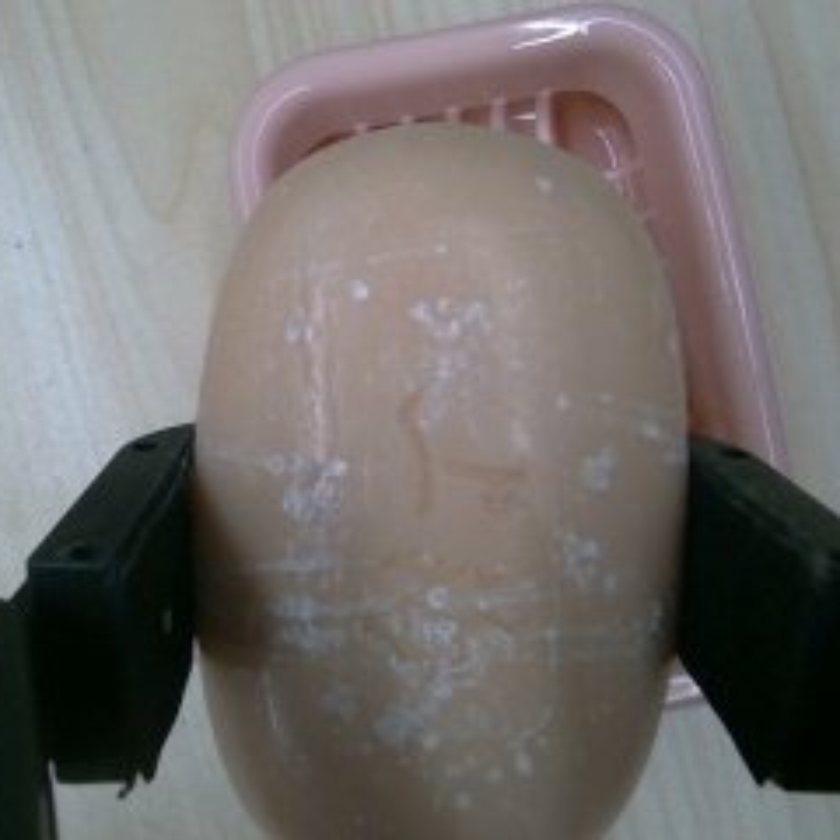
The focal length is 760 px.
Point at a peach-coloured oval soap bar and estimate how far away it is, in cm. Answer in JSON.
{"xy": [439, 505], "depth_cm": 6.9}
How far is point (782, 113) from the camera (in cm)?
16.4
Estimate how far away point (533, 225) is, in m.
0.072
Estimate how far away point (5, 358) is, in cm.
16.5
